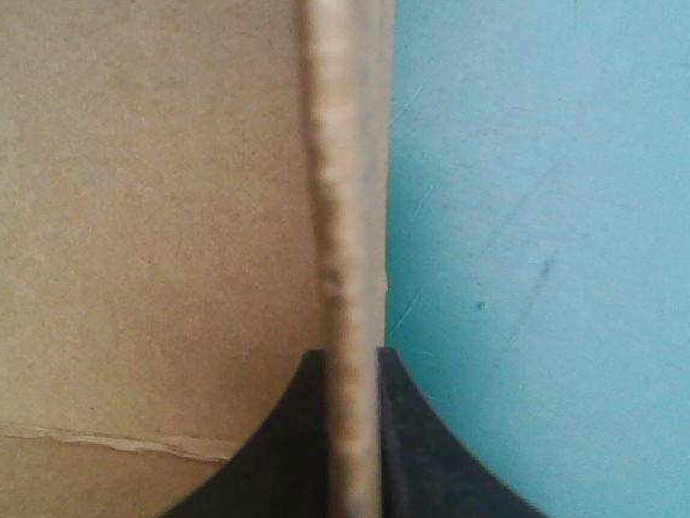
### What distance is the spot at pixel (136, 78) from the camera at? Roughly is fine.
I'd say 168 mm.

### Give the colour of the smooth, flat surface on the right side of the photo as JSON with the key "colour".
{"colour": "light blue-turquoise"}

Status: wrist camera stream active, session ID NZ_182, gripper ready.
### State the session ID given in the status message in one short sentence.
The session ID is NZ_182.

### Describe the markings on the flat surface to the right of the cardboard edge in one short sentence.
It has a few thin pale scratches and some dark smudges and specks.

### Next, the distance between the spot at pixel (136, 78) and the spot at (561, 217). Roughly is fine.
roughly 224 mm

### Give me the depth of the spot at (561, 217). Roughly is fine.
I'd estimate 308 mm.

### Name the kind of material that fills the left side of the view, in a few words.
Plain brown cardboard

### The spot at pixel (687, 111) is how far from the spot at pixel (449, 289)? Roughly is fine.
~152 mm

